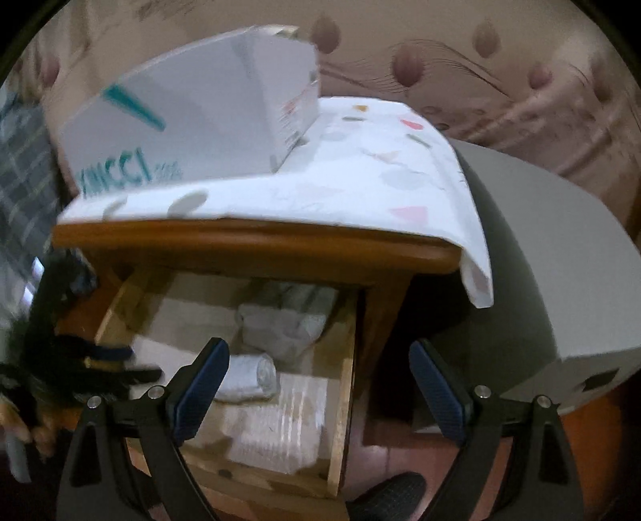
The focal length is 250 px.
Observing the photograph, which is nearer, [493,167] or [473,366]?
[473,366]

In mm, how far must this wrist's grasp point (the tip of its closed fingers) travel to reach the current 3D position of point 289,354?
200

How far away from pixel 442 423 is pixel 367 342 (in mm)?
192

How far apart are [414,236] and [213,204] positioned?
0.124 metres

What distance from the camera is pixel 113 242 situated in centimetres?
15.2

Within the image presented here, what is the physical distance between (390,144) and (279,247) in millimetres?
170

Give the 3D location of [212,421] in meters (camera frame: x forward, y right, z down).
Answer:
(0.249, -0.136, 0.187)

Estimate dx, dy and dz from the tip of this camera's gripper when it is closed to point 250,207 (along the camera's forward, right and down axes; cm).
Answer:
(1.2, -4.3, -7.6)

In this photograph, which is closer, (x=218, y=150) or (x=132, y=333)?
(x=218, y=150)

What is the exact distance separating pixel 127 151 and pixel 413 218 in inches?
8.73

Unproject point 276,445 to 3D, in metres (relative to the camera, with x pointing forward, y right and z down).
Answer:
(0.233, -0.050, 0.200)

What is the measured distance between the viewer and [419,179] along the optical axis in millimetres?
163

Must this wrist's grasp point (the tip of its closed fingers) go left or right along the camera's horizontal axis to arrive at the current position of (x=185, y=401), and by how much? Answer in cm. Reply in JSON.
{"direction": "left", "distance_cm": 4.5}

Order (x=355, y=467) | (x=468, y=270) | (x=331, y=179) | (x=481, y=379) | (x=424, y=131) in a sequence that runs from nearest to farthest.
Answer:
(x=468, y=270) → (x=331, y=179) → (x=481, y=379) → (x=424, y=131) → (x=355, y=467)

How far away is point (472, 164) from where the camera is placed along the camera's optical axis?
0.271 m

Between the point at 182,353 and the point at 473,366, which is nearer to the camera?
the point at 473,366

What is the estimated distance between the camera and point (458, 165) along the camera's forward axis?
0.754ft

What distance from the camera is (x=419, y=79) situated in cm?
31.1

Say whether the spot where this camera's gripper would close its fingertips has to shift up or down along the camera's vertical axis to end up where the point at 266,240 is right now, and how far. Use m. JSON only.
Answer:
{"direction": "up", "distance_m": 0.054}

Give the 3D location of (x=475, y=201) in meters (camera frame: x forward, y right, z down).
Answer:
(0.250, 0.191, -0.087)

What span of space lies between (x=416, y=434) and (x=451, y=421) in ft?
1.624

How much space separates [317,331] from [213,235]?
0.205m

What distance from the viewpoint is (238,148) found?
0.470 ft

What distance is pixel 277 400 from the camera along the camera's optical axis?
270 mm

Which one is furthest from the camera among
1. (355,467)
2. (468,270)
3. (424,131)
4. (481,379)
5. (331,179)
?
(355,467)

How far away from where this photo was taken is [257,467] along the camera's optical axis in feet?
0.699

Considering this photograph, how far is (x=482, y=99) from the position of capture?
29.7 cm
